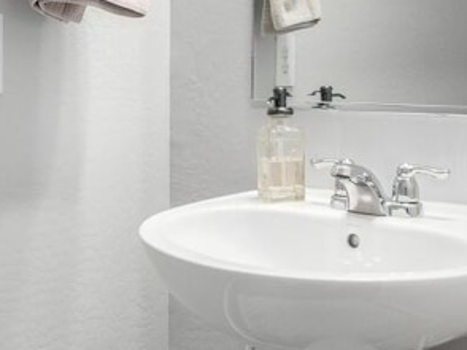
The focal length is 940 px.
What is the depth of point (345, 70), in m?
1.481
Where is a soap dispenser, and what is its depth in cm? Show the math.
Pixel: (281, 153)
Endpoints: (278, 86), (281, 201)
Apparent span = sqrt((281 - 278)^2 + (201 - 86)^2) = 115 px
Actual span: about 17.9 cm
Depth = focal length * actual span / apparent span = 940 * 17.9 / 115 = 146.3 cm
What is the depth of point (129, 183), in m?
1.639
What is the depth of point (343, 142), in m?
1.481
